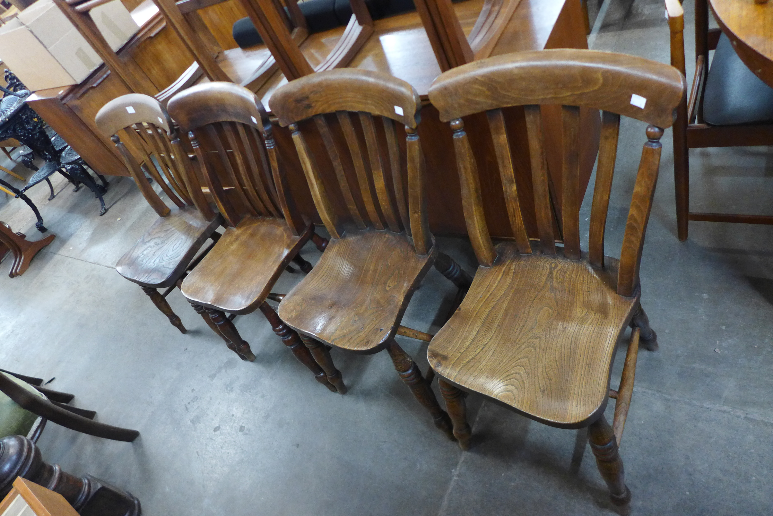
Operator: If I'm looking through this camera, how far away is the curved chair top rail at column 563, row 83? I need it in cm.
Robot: Approximately 86.1 cm
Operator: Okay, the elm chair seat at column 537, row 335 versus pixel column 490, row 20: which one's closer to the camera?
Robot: The elm chair seat at column 537, row 335
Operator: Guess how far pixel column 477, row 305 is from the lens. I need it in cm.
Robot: Approximately 108.0 cm
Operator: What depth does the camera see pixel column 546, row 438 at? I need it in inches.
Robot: Approximately 49.3 in
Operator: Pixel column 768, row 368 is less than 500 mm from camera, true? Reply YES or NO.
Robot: NO
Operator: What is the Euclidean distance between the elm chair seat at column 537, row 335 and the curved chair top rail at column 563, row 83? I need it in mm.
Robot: Approximately 423 mm
